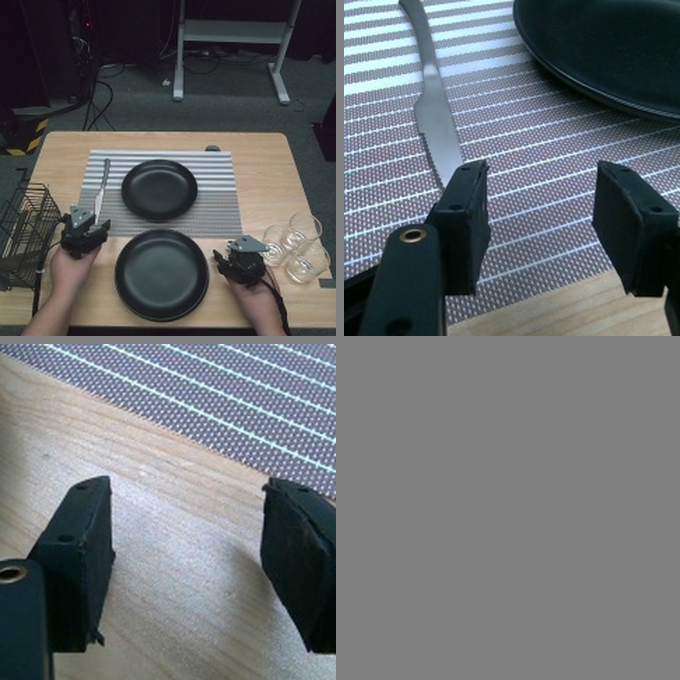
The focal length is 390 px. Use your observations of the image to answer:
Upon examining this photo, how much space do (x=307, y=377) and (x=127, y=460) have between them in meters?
0.08

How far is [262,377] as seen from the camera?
0.497ft

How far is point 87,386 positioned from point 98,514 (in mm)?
80

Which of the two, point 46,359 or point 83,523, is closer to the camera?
point 83,523

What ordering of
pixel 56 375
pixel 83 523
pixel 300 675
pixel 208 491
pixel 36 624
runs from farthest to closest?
pixel 56 375
pixel 208 491
pixel 300 675
pixel 83 523
pixel 36 624

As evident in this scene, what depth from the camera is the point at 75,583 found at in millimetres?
69

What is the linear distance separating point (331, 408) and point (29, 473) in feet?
0.36

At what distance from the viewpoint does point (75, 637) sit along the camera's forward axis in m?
0.07

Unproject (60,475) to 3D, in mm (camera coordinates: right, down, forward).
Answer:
(-35, -12, 125)

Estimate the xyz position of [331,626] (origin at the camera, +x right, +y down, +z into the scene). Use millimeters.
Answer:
(31, 22, 76)

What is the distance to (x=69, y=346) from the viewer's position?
0.504ft

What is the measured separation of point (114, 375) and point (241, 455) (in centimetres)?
5.8

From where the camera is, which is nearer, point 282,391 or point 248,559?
point 248,559

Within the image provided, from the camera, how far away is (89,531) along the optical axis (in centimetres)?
7.4

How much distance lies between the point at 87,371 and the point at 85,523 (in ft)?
0.30

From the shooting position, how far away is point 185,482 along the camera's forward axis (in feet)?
0.41

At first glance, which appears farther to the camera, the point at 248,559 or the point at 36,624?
the point at 248,559

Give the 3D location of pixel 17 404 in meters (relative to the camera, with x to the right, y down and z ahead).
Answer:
(-0.054, -0.039, 0.138)

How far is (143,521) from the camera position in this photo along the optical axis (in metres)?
0.12

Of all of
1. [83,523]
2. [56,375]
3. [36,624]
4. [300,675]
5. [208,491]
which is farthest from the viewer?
[56,375]

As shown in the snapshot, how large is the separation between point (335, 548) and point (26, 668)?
0.174 feet

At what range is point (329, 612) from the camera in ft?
0.24

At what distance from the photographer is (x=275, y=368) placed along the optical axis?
15.5cm
